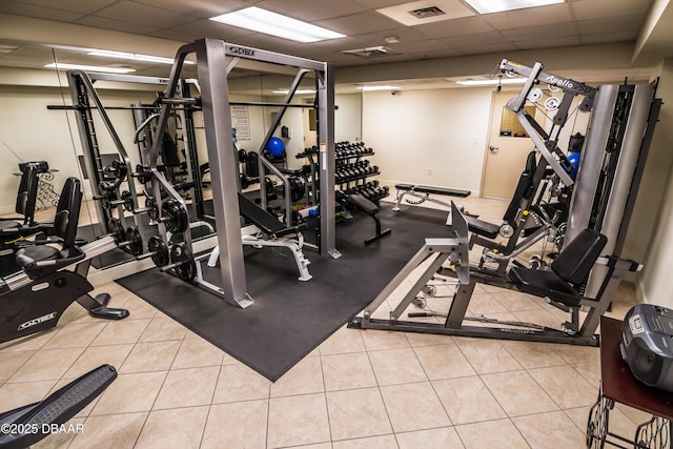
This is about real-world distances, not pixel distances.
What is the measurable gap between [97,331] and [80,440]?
3.52 ft

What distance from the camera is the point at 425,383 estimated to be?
2.06 meters

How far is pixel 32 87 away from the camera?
3.23 meters

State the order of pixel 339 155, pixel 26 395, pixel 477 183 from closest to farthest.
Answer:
pixel 26 395, pixel 339 155, pixel 477 183

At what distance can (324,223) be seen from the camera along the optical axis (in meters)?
3.81

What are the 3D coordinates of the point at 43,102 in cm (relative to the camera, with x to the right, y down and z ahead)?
(-286, -119, 329)

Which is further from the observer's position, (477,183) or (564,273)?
(477,183)

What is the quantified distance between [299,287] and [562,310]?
231 cm

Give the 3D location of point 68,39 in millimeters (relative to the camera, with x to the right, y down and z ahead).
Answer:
(-2652, -1834, 3342)

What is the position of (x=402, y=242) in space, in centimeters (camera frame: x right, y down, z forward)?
(87, 24, 448)

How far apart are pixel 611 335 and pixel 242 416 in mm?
1821

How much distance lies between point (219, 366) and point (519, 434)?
1773 mm

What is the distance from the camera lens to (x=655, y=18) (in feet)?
7.23

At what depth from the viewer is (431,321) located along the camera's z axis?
2717 mm

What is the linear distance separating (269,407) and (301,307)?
106cm

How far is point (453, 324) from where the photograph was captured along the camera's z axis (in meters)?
2.52

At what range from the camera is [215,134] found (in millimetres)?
2484

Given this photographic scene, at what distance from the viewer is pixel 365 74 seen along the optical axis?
19.3 ft

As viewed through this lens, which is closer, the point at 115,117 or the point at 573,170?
the point at 573,170

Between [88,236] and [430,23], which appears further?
[88,236]

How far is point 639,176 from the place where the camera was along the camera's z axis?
2.66m

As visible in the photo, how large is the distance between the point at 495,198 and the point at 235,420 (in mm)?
6459

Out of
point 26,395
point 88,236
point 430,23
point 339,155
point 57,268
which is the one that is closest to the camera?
point 26,395
